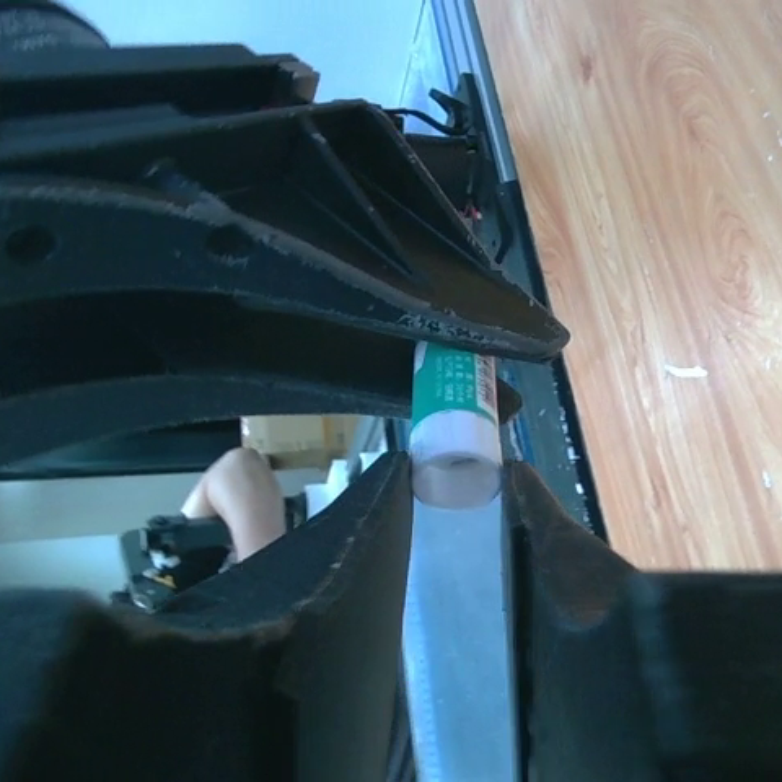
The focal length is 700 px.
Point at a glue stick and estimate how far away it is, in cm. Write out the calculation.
Pixel: (453, 435)
Edges: (412, 426), (497, 426)
Apparent size = 497 - 412 = 85 px
Real size ≈ 1.8 cm
Depth = focal length * real size / apparent size = 700 * 1.8 / 85 = 14.8 cm
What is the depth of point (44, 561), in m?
4.212
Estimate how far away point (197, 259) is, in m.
0.131
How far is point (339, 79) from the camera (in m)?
0.856
